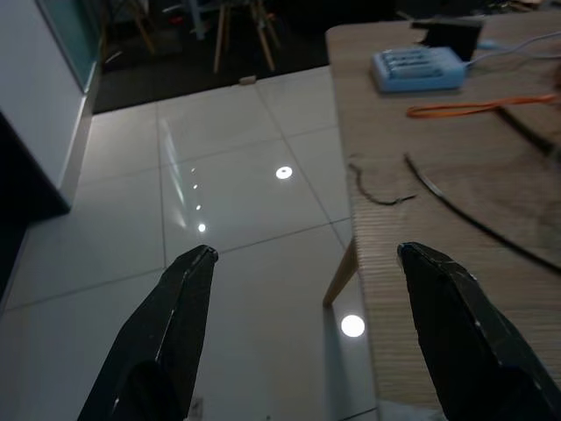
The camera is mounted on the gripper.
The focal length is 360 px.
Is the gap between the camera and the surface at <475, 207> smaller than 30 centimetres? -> Yes.
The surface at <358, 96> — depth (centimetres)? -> Approx. 36.8 centimetres.
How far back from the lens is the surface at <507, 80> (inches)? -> Approx. 14.8 inches.
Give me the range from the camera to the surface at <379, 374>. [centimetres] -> Approx. 16.8 centimetres.
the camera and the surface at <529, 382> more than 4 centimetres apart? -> Yes.
